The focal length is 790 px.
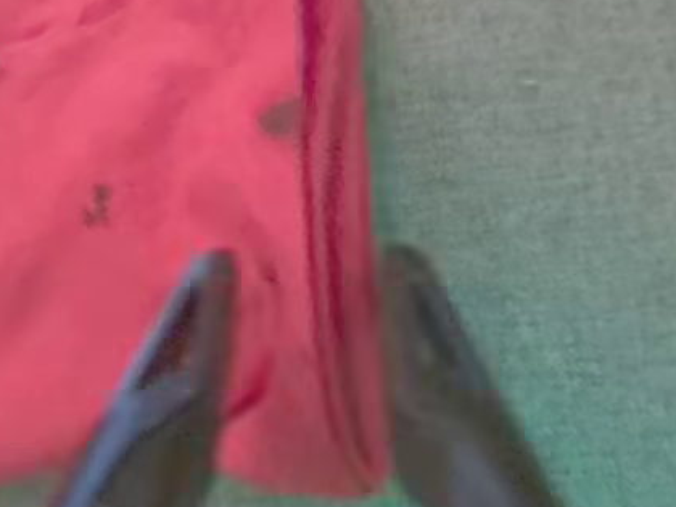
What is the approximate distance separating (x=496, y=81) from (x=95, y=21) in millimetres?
70

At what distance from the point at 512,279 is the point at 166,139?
5.9 cm

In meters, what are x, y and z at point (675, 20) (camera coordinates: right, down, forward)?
(0.056, -0.039, 0.134)

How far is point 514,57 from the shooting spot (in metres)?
0.14

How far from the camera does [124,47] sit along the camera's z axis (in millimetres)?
132

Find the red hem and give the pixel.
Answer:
(308, 95)

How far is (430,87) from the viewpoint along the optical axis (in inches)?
5.32

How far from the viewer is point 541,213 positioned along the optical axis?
13.0cm

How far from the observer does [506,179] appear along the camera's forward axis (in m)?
0.13

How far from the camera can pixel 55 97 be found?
13.1 cm

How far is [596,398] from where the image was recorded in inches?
4.92

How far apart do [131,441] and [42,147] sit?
2.85 inches

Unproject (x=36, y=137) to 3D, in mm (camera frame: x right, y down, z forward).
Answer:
(-51, -19, 130)

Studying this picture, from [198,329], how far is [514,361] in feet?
0.20

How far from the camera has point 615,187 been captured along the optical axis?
129mm
